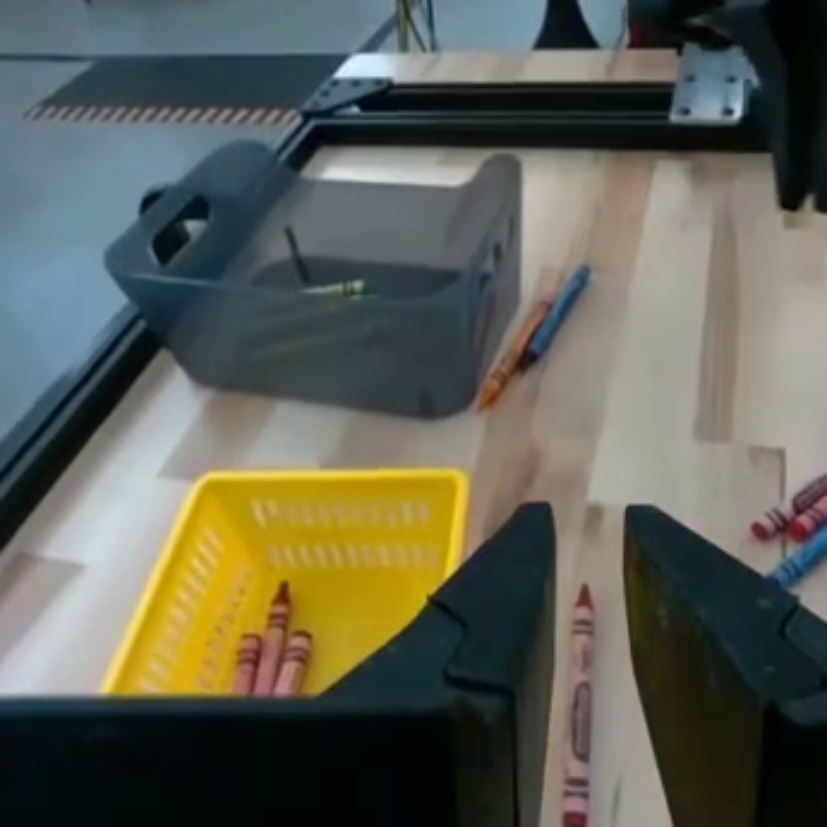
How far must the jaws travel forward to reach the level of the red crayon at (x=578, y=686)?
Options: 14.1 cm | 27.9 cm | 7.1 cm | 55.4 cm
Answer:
14.1 cm
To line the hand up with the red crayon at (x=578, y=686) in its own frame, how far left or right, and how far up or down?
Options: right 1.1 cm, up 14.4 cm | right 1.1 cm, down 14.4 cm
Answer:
right 1.1 cm, down 14.4 cm
